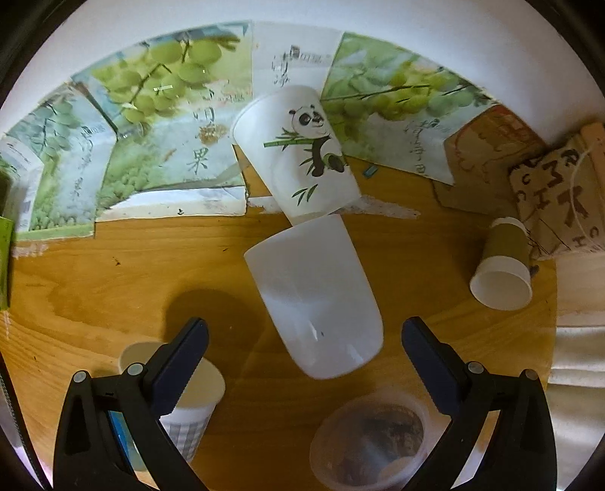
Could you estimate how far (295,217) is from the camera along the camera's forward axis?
14.1 cm

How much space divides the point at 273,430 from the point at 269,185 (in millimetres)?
189

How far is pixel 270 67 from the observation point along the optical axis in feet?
0.419

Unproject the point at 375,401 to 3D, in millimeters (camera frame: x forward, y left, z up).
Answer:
(161, -61, -127)

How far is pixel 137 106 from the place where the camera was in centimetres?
13.6

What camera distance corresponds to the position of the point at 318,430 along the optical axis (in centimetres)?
15.4

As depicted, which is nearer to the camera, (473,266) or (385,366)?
(385,366)

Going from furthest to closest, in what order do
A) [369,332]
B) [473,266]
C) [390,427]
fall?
1. [473,266]
2. [390,427]
3. [369,332]

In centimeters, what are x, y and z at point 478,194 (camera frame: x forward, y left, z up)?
(21.5, -21.2, 7.0)

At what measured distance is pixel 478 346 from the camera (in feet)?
0.621

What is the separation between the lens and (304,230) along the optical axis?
0.121 metres

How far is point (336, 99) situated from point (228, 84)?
0.300ft

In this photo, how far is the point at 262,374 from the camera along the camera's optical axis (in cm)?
15.7

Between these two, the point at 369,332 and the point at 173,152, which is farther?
the point at 173,152

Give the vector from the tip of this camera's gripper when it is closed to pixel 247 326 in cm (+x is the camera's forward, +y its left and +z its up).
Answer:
(3.0, 4.0, -1.9)

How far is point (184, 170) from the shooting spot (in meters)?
0.169

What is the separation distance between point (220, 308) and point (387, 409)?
0.164m

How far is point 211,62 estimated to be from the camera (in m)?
0.114

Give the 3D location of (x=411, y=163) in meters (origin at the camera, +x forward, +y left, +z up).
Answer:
(0.204, -0.109, 0.089)

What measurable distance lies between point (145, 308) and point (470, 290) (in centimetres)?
30.4

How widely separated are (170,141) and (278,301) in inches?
6.84

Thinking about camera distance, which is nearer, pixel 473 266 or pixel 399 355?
pixel 399 355

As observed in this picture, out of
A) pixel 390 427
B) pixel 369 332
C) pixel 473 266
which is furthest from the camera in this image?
pixel 473 266

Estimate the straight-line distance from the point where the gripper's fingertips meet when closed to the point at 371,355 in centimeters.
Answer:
5.3

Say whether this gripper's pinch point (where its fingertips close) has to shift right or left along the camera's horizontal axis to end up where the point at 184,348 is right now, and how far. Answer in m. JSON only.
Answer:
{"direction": "left", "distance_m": 0.051}

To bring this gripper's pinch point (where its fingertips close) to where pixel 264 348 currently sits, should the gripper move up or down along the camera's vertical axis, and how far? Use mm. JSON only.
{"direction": "down", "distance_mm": 36}
